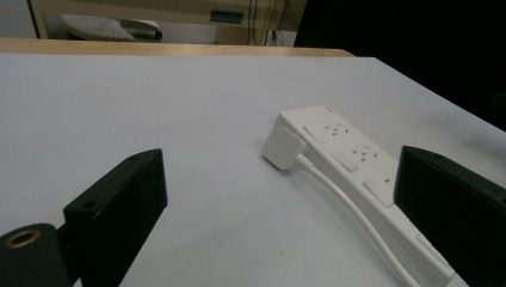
For the plug, the width is 35 millimetres.
From the look of it, the plug is 253 millimetres from the camera.
The range from the camera to the strip is 265 millimetres.
